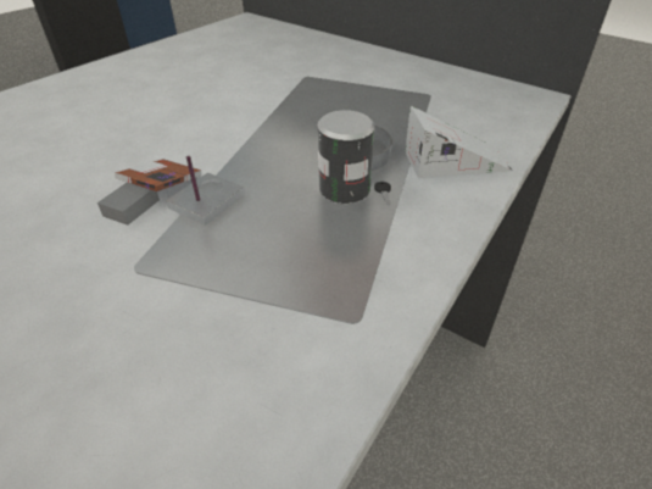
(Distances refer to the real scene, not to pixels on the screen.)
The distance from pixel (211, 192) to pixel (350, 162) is 19.9 centimetres.
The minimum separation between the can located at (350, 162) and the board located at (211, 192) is 10.3 centimetres.
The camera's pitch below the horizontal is 44 deg.
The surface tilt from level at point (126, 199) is 1 deg.
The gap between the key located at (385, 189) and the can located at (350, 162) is 0.6 centimetres.
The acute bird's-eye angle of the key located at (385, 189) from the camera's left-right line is 86 deg.
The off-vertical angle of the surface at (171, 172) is 72 deg.
